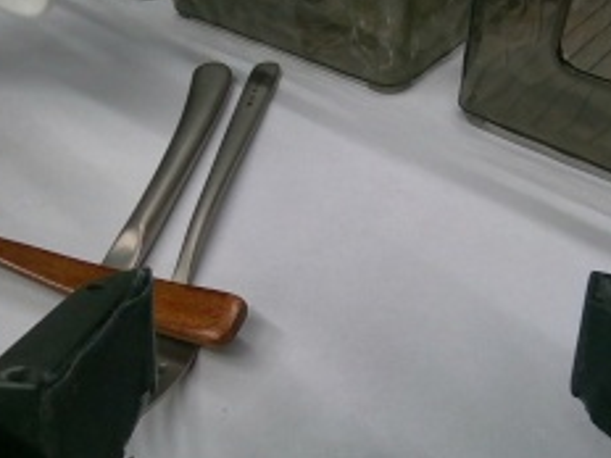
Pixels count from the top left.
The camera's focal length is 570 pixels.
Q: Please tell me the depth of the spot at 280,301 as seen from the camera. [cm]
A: 16.5 cm
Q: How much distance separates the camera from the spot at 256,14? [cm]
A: 26.4 cm
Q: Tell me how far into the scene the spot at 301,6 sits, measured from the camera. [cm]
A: 24.2 cm
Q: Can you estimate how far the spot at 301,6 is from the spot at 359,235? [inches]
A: 4.5 in
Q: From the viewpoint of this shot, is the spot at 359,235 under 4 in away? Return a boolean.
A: false
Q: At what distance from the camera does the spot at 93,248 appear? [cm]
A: 18.9 cm
